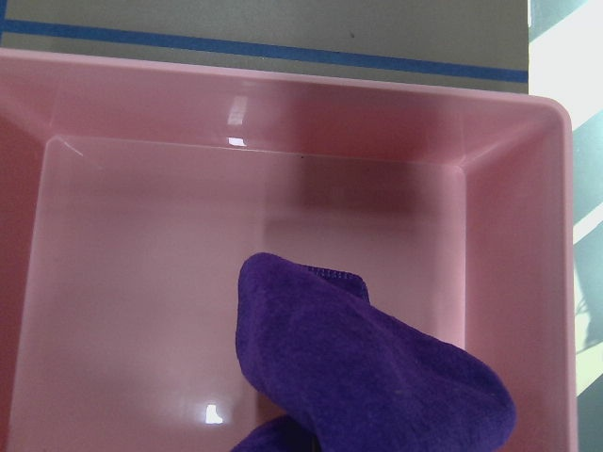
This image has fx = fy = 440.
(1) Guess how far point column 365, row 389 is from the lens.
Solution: Approximately 0.146 m
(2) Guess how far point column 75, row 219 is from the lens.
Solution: Approximately 0.303 m
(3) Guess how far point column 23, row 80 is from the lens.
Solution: Approximately 0.230 m
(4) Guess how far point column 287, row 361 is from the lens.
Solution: Approximately 0.159 m
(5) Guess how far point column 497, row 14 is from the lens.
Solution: Approximately 0.348 m
